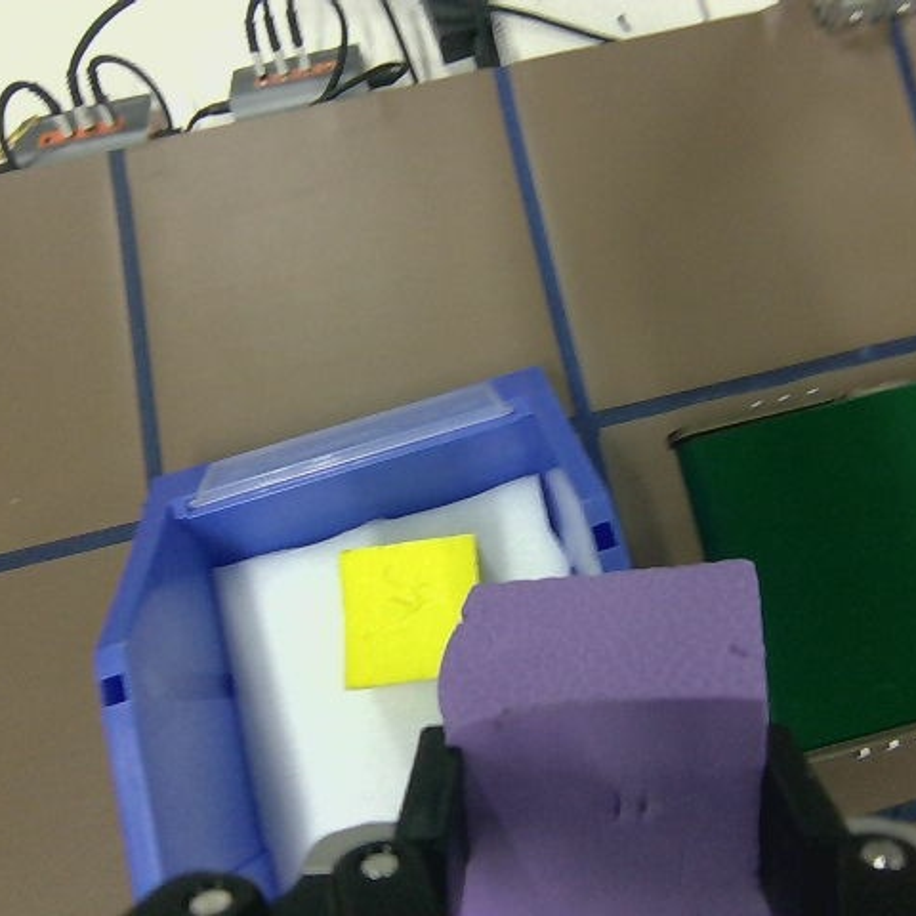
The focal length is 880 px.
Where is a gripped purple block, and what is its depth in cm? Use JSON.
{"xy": [609, 733], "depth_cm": 13.7}
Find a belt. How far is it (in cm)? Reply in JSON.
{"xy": [911, 544], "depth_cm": 40.8}
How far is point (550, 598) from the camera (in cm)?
15.5
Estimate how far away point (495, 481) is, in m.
0.46
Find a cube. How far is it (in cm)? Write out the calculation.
Location: (405, 607)
Edge pixels: (403, 543), (418, 681)
Size in the image = √((418 − 403)² + (681 − 543)²) = 139 px
Physical size ≈ 6.0 cm
Distance from the camera = focal length × physical size ÷ size in the image = 880 × 6.0 ÷ 139 = 38.0 cm
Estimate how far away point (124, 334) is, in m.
0.52
